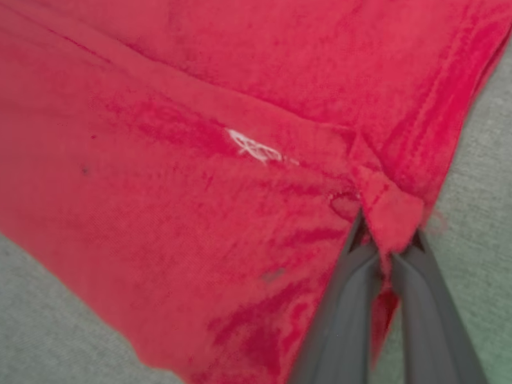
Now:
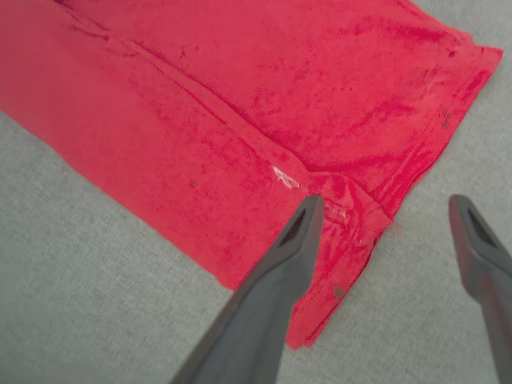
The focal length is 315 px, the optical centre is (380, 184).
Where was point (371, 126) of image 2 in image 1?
[373, 12]
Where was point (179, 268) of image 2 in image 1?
[88, 326]
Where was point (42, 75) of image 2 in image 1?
out of view
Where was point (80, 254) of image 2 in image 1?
out of view
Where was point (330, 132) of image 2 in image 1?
[302, 38]
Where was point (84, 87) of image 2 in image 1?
out of view
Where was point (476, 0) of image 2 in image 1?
out of view
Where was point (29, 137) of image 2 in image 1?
out of view
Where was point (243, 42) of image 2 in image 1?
out of view
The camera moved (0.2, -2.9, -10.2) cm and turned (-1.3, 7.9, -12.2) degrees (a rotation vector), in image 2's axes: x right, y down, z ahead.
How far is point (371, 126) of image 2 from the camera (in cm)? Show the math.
Match in image 1: (373, 12)
Lens distortion: small
Without the rotation = (373, 12) rotated by (1.3, -7.9, 12.2) degrees = (367, 0)
Parallax in y = 0 - 126 = -126 px
Pixels from centre = 0 - 184 = -184 px
Depth = (focal length × move down - pixels from centre × move ahead) / parallax = (315 × (-2.9) - (-184) × (-10.2)) / (-126) = (-913.5 - 1876.8) / (-126) = -2790.3 / (-126) = 22.1 cm
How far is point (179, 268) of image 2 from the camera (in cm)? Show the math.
Match in image 1: (88, 326)
Lens distortion: too large to triangulate
Depth by eye ≈ 19.1 cm
